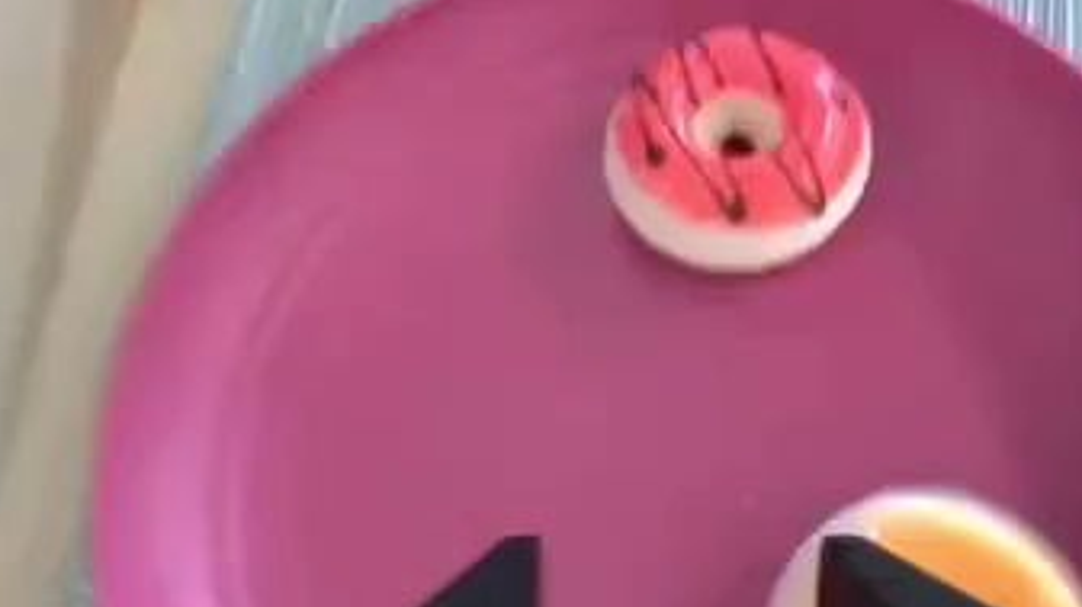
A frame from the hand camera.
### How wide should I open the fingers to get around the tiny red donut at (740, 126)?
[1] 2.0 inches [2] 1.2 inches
1

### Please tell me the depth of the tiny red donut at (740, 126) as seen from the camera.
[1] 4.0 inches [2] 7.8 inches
2

